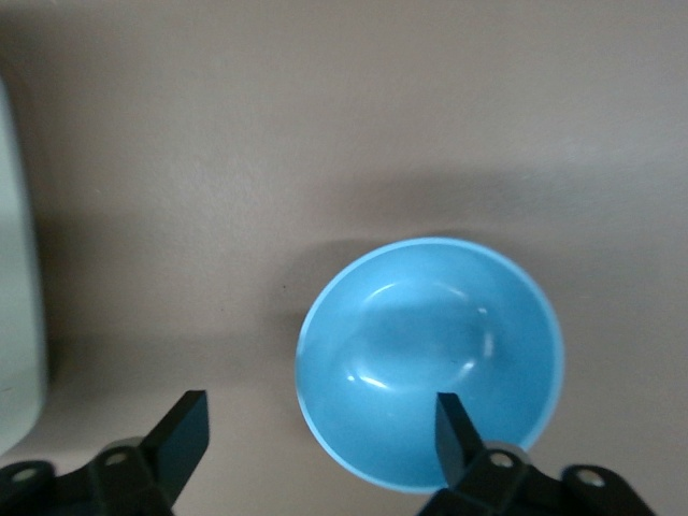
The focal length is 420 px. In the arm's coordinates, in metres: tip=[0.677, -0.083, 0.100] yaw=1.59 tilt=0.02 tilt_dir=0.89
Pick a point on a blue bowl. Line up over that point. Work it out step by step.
Blue bowl: at (426, 317)
Spot straight below the gripper: (326, 364)
Error right in the picture ≈ 0.058 m
Error up in the picture ≈ 0.022 m
Picture right, in the arm's axes = (cos(yaw), sin(yaw)) = (cos(1.59), sin(1.59)) = (-0.019, 1.000)
Picture up, in the arm's axes = (-sin(yaw), cos(yaw)) = (-1.000, -0.019)
Move = error right · picture right + error up · picture up = 0.058 · (-0.019, 1.000) + 0.022 · (-1.000, -0.019) = (-0.023, 0.058) m
Target = tip + move = (0.677, -0.083) + (-0.023, 0.058) = (0.654, -0.025) m
Length of the move = √((-0.023)² + 0.058²) = 0.062 m
Lined up before the move (within 0.02 m)? 0.062 ≥ 0.02, so no
